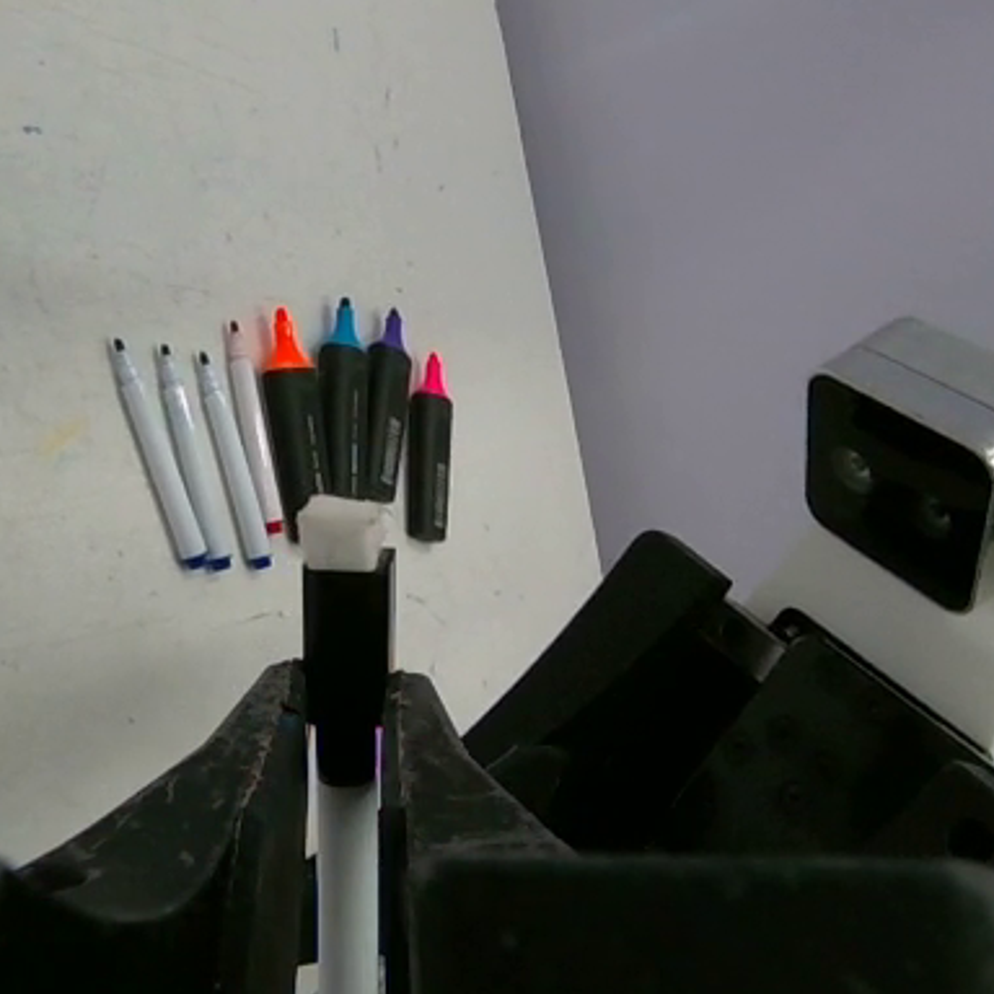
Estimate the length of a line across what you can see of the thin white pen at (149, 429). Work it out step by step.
Physical size ≈ 8.6 cm
Edge pixels: (120, 341), (195, 567)
Size in the image = sqrt((195 - 120)^2 + (567 - 341)^2) = 238 px
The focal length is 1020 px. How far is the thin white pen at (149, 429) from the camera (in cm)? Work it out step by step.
Distance = focal length * physical size / size in the image = 1020 * 8.6 / 238 = 36.9 cm
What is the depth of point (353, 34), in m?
0.521
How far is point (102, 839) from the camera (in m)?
0.085
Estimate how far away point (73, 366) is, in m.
0.351
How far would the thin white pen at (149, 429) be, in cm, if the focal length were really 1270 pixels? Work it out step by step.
Distance = focal length * physical size / size in the image = 1270 * 8.6 / 238 = 45.9 cm
